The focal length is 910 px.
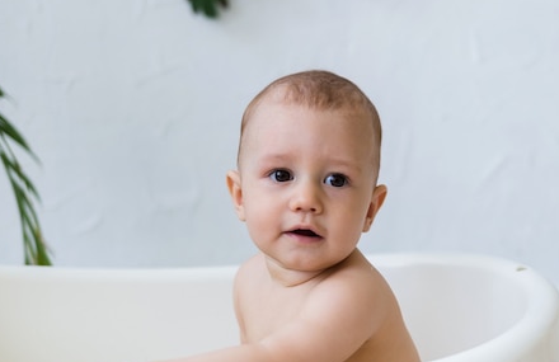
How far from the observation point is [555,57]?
2.09 m

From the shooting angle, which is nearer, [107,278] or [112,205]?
[107,278]

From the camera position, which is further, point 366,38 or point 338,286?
point 366,38

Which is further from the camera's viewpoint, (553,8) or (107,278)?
(553,8)

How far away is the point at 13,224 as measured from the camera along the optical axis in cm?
214

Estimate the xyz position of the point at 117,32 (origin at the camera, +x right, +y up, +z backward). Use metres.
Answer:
(-0.36, 0.33, -2.02)

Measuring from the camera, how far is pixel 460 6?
6.69 feet

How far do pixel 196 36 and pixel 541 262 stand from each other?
3.19 ft

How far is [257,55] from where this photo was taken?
6.70 ft

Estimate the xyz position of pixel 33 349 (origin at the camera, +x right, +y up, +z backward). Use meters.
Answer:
(-0.37, -0.25, -1.37)

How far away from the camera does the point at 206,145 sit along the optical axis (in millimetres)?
2073

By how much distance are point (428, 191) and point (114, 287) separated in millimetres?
959

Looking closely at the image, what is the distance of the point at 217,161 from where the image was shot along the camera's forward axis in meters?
2.09

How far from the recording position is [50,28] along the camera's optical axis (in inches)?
79.4

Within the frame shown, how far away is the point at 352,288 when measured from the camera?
99 cm

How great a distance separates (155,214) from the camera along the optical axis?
2.11 metres

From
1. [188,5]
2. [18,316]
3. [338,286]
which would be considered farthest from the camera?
[188,5]

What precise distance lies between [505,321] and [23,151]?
49.3 inches

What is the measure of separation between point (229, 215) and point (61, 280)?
0.80 m

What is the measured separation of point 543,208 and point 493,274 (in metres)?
0.95

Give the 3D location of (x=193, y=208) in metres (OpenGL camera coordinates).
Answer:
(-0.20, -0.06, -2.11)

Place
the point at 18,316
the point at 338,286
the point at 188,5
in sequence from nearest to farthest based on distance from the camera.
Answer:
1. the point at 338,286
2. the point at 18,316
3. the point at 188,5

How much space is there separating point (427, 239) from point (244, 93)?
55cm
